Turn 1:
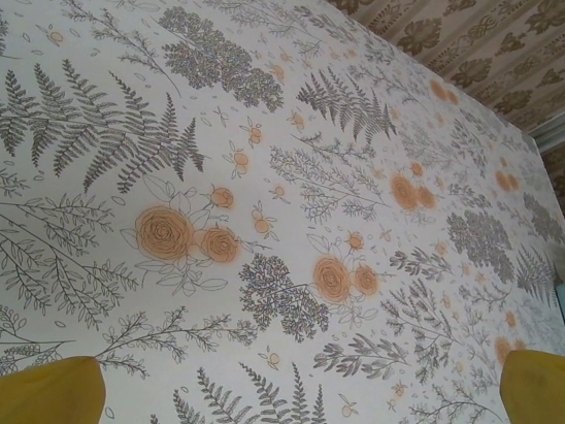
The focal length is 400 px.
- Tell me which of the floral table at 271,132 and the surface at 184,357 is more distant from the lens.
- The floral table at 271,132
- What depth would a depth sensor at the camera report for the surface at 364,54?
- About 54.2 cm
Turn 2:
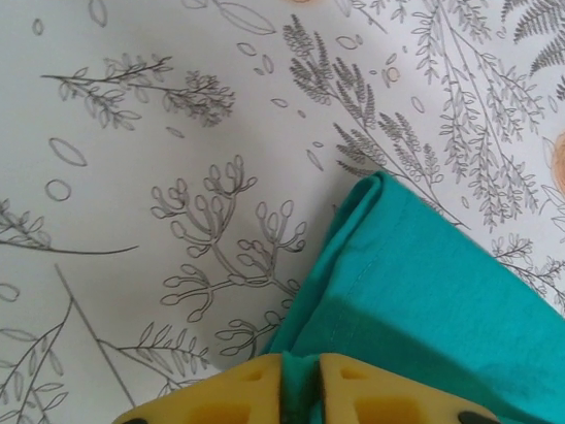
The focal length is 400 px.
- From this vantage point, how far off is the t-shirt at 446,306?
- About 14.7 cm
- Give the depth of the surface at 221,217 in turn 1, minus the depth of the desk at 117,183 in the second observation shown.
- 18.5 cm
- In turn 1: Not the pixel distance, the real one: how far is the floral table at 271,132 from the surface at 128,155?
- About 13.9 cm
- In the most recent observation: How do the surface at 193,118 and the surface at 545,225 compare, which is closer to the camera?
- The surface at 193,118
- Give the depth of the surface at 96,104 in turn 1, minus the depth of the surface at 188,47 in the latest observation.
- 15.1 cm
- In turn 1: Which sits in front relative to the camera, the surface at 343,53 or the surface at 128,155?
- The surface at 128,155
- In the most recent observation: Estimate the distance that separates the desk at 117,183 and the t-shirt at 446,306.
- About 12.2 cm
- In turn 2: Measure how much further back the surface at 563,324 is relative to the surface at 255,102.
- About 2.4 cm
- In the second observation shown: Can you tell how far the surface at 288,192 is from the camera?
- About 14.2 cm
